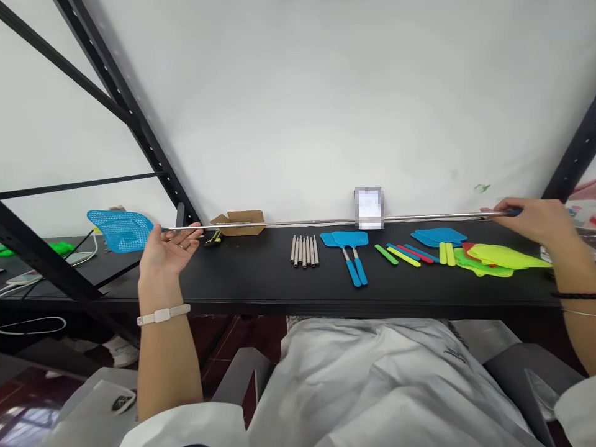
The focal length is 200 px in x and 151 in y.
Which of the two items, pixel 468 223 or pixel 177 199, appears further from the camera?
pixel 177 199

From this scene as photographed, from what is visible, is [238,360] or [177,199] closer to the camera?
[238,360]

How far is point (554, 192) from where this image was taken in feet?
1.62

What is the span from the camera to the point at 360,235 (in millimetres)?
570

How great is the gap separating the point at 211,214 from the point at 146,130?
0.36m

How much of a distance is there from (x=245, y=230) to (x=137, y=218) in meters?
0.35

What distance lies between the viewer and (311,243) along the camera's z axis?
1.837 feet

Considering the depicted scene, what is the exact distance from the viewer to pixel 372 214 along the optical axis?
58.7 centimetres

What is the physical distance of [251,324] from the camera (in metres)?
1.06

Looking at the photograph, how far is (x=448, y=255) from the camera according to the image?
0.40 meters

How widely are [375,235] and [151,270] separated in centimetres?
51.6

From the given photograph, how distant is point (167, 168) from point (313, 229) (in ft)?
1.75

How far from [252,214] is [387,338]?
60.3 cm

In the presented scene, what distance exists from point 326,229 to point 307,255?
184 mm

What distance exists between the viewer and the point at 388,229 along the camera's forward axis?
0.60 m

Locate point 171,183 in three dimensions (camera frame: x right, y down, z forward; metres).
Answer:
(-0.413, -0.177, 0.696)

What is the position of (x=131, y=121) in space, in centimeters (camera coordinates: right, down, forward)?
(-44.5, -36.6, 58.0)

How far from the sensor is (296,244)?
567 millimetres

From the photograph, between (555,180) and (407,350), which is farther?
(555,180)

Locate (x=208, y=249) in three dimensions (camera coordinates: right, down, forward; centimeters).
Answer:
(-28.0, 11.1, 65.7)

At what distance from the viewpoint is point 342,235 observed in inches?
22.81
